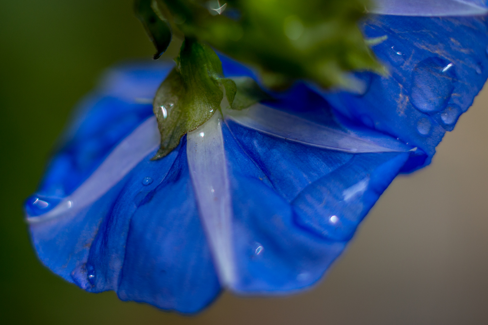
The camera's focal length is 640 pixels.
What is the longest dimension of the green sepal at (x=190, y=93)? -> At its longest, the green sepal at (x=190, y=93) measures roughly 1 centimeter.
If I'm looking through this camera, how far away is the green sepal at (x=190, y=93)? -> The distance from the camera to the green sepal at (x=190, y=93) is 5 centimeters.
